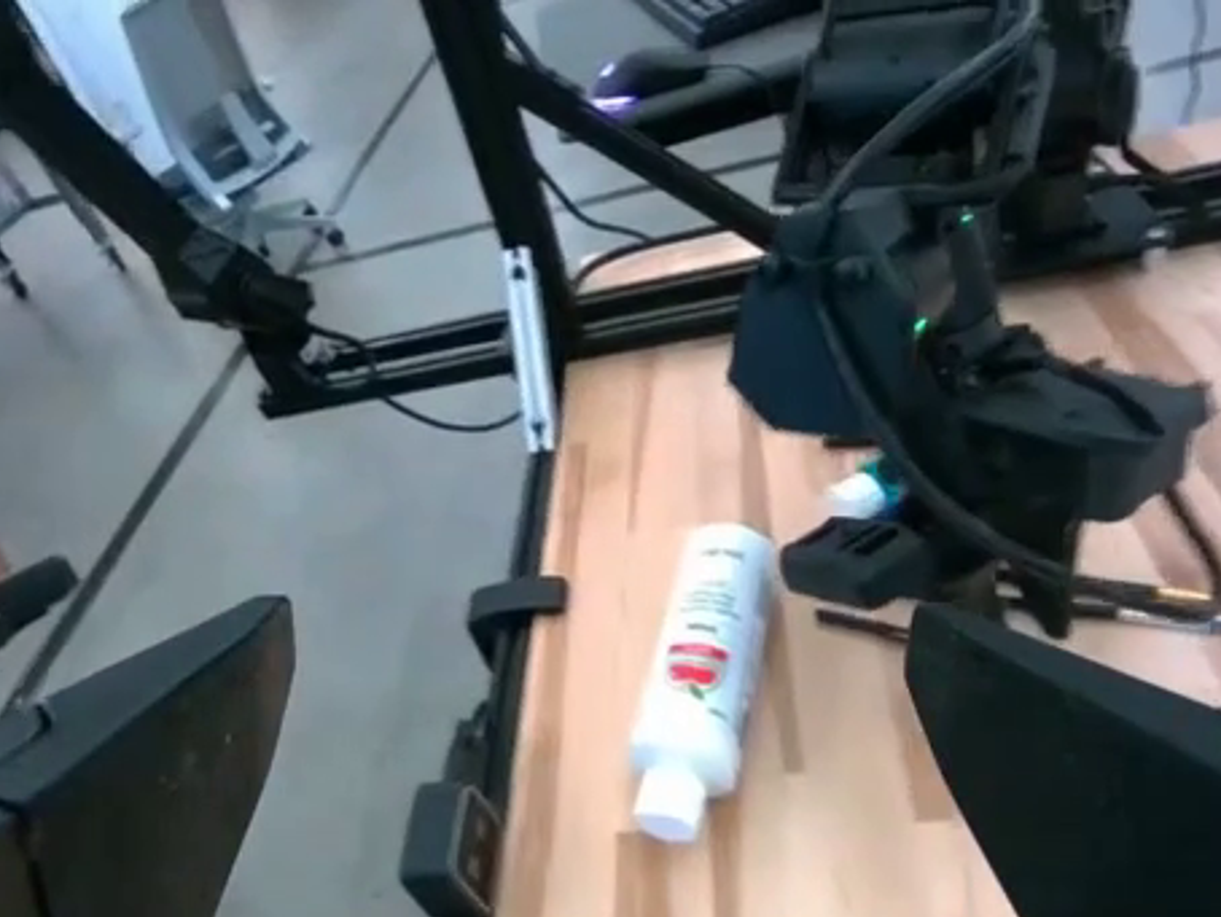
the cap at x=673, y=791, width
[mm] Number only.
30
Depth estimate for the cap at x=673, y=791, please. [mm] Number only.
371
